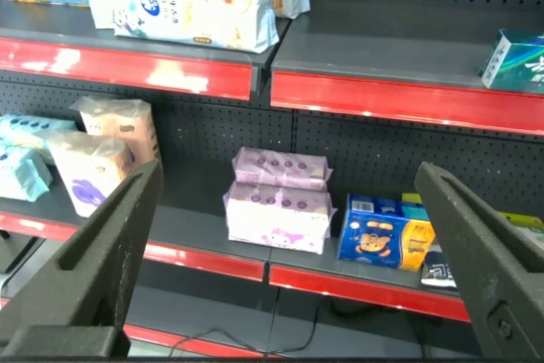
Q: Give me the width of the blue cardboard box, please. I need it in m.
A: 0.163
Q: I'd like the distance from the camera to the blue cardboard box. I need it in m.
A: 0.604
